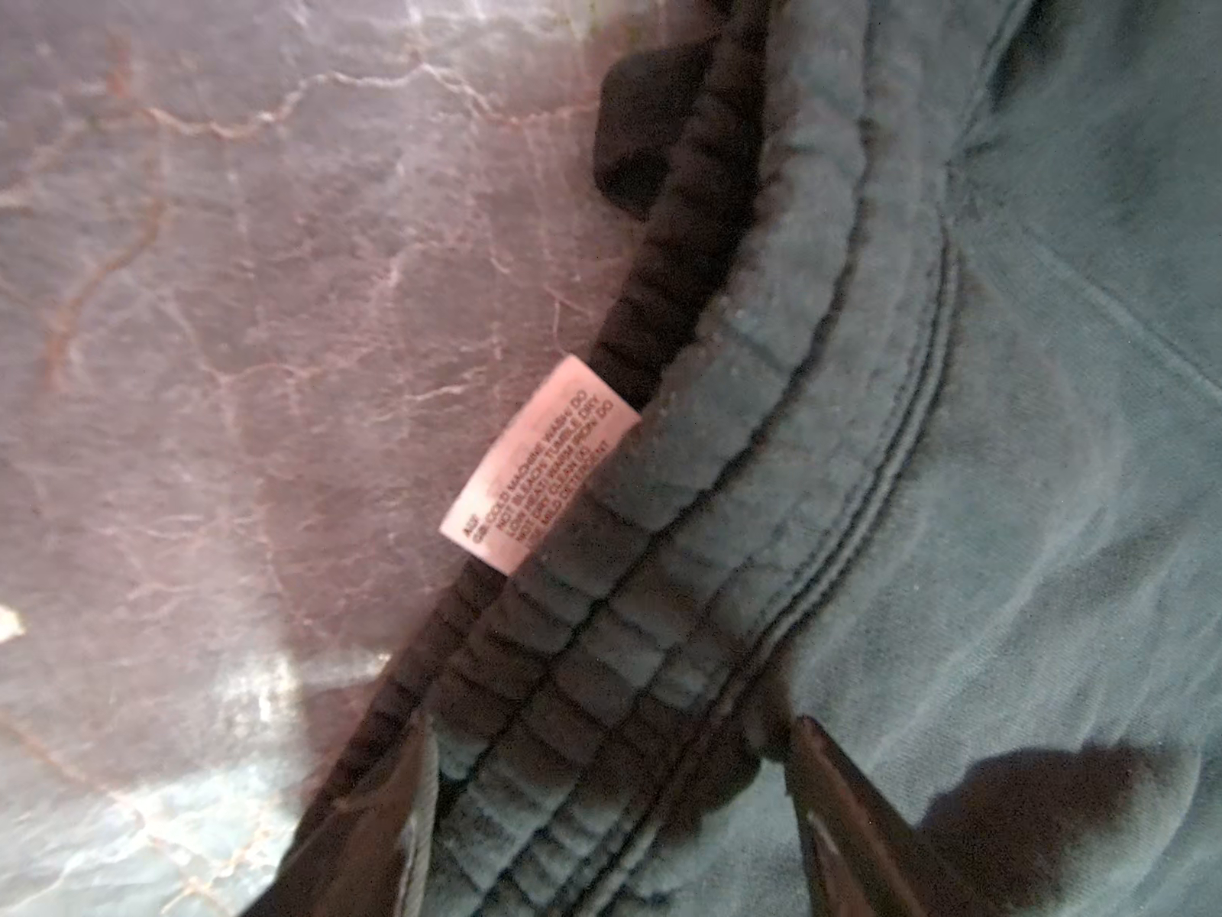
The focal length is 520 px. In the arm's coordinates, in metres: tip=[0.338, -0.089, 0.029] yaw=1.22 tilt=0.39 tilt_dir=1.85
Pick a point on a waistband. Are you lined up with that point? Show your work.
Waistband: at (679, 516)
Spot straight below the gripper: (609, 753)
Offset right in the image ≈ 0.011 m
Offset up in the image ≈ 0.041 m
Image right, in the arm's axes = (cos(yaw), sin(yaw)) = (cos(1.22), sin(1.22)) = (0.344, 0.939)
Image up, in the arm's axes = (-sin(yaw), cos(yaw)) = (-0.939, 0.344)
Move = offset right × image right + offset up × image up = 0.011 × (0.344, 0.939) + 0.041 × (-0.939, 0.344) = (-0.035, 0.024) m
Target = tip + move = (0.338, -0.089) + (-0.035, 0.024) = (0.303, -0.065) m
Length of the move = √((-0.035)² + 0.024²) = 0.042 m
Lined up (within 0.02 m)? 0.042 ≥ 0.02, so no
